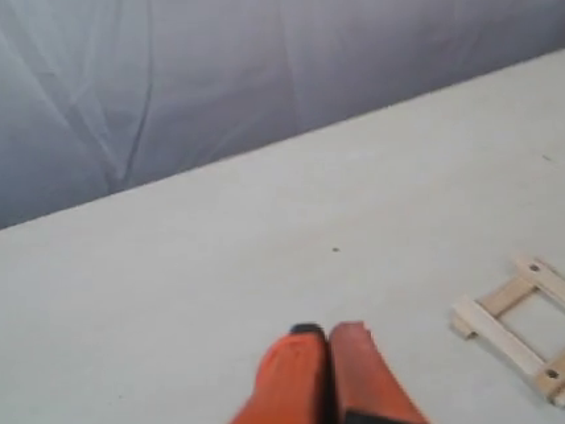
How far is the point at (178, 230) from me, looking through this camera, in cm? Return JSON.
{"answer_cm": 66}
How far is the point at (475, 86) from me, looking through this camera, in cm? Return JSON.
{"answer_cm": 82}
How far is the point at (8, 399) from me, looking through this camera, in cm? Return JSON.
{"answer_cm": 52}
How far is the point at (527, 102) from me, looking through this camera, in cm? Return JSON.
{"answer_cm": 78}
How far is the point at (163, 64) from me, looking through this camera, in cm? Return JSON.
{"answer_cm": 79}
